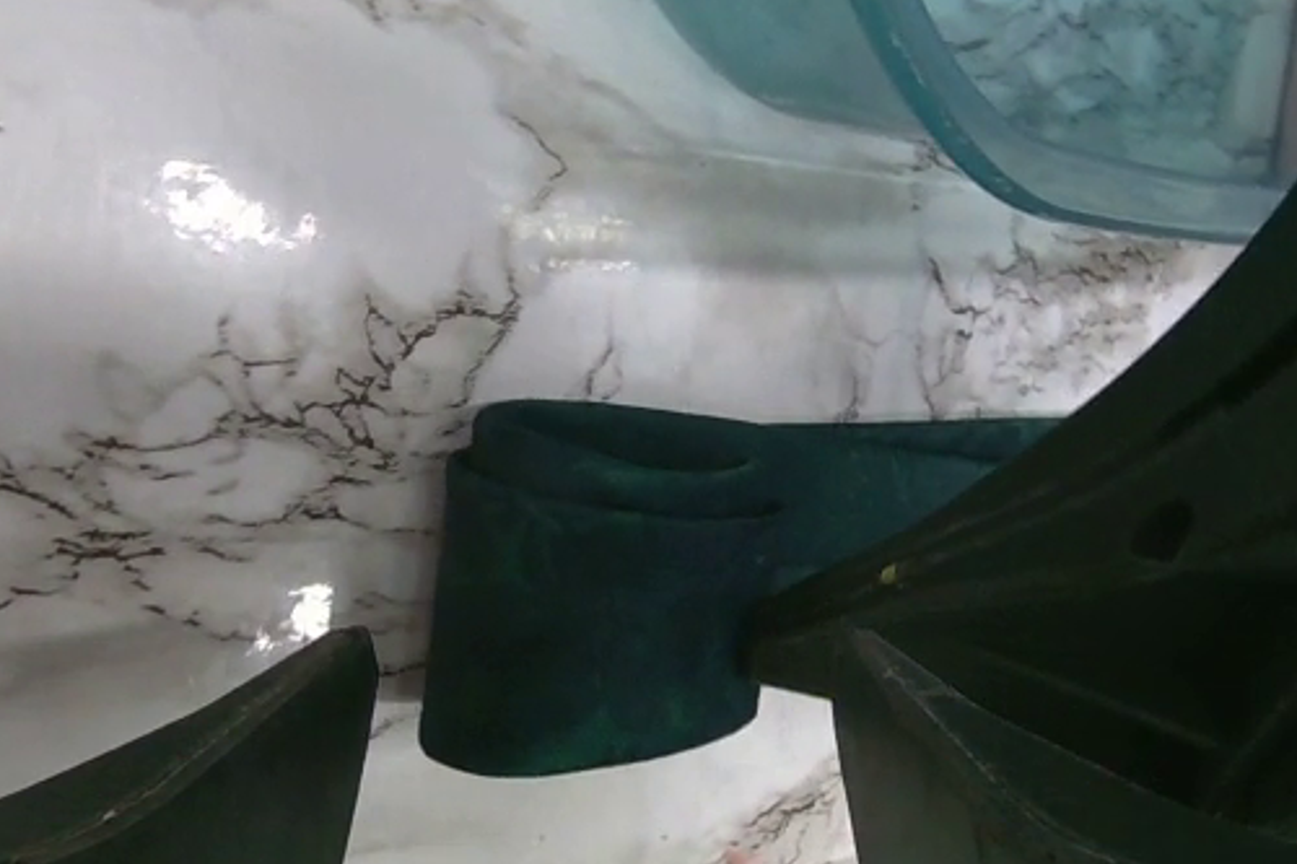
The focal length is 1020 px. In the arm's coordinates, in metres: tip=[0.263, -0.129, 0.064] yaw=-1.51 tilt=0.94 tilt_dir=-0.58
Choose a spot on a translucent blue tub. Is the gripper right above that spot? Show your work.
Translucent blue tub: pixel (1132, 58)
Spot straight below the gripper: (519, 622)
Offset right in the picture ≈ 0.239 m
Offset up in the picture ≈ 0.131 m
Picture right, in the arm's axes = (cos(yaw), sin(yaw)) = (cos(-1.51), sin(-1.51)) = (0.061, -0.998)
Picture up, in the arm's axes = (-sin(yaw), cos(yaw)) = (0.998, 0.061)
Move = offset right * picture right + offset up * picture up = 0.239 * (0.061, -0.998) + 0.131 * (0.998, 0.061) = (0.145, -0.231) m
Goal = tip + move = (0.263, -0.129) + (0.145, -0.231) = (0.408, -0.360) m
Distance to move = sqrt(0.145^2 + (-0.231)^2) = 0.273 m
Lined up (within 0.02 m)? 0.273 >= 0.02, so no
